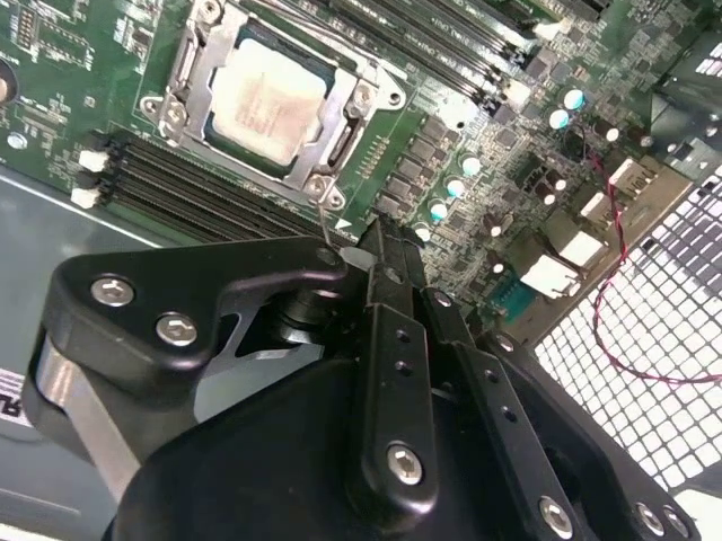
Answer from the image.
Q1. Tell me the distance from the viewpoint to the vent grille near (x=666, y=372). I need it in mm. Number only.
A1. 154

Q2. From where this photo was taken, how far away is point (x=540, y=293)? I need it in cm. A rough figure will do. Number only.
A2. 23

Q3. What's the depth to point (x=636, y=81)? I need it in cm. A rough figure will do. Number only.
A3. 19

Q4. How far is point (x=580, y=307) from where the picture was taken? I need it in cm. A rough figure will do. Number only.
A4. 21

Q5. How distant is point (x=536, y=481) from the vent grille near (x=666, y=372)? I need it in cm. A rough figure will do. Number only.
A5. 12

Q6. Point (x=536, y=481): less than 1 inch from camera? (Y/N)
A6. N

